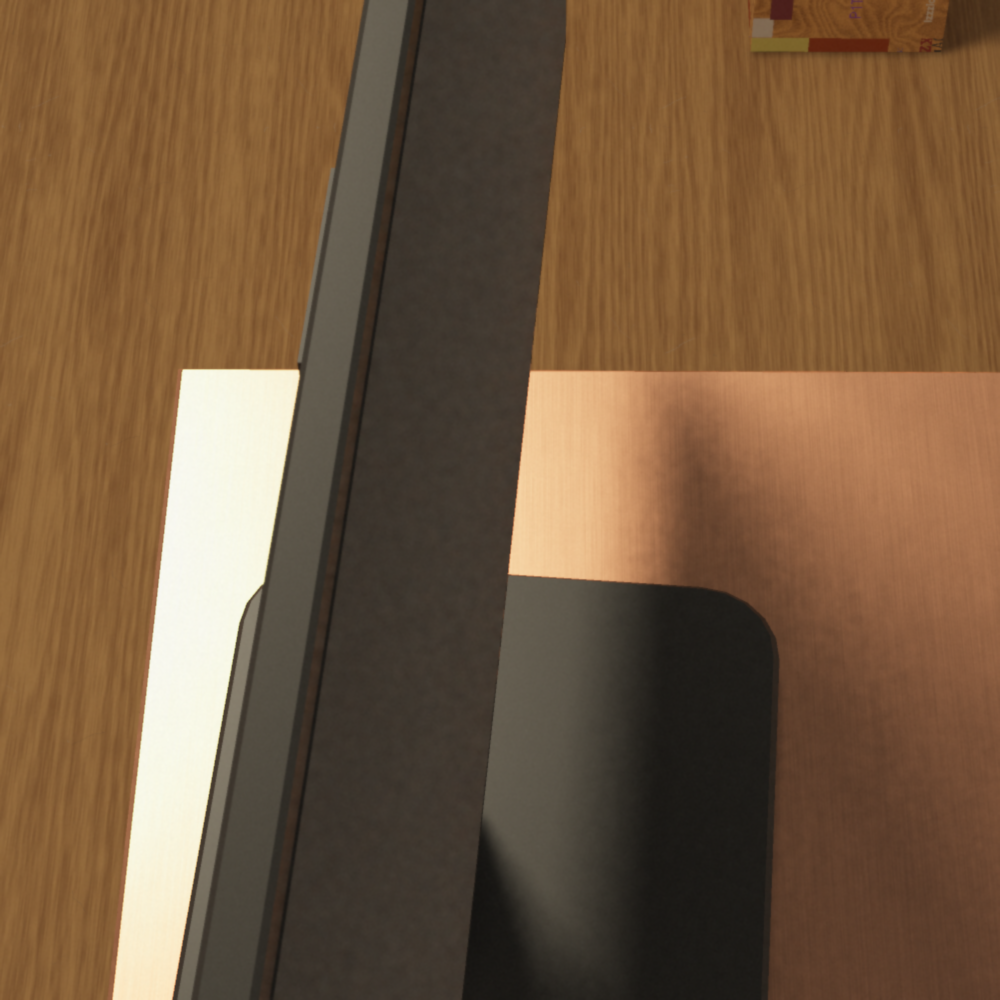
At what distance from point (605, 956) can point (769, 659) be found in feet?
0.375

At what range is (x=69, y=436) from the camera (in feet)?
6.658

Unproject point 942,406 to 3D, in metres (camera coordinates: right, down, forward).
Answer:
(0.149, -0.031, 0.898)

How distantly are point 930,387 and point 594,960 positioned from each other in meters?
0.248

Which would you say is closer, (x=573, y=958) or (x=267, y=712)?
(x=267, y=712)

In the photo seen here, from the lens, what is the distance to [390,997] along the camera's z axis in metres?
0.474

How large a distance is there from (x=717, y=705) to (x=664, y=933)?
0.080 metres

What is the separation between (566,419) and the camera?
897 millimetres

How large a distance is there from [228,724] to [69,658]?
3.667 feet

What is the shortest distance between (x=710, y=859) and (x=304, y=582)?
0.457 meters

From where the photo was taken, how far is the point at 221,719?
820 millimetres

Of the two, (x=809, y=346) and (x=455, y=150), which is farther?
(x=809, y=346)

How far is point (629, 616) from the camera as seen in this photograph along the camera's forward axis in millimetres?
838

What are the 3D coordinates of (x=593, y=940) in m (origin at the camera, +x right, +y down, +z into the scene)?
(0.027, 0.127, 0.772)

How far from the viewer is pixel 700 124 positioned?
2.214 m

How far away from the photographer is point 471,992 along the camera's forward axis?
2.502 ft

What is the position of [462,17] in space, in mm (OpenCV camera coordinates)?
(-7, -89, 491)

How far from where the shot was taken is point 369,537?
39.4 cm

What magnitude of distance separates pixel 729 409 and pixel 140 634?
108.4cm

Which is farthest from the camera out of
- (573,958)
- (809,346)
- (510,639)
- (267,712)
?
(809,346)

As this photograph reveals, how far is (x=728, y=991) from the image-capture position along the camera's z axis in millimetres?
762

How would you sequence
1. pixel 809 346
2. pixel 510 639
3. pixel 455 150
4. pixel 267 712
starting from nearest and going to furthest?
pixel 267 712 → pixel 455 150 → pixel 510 639 → pixel 809 346
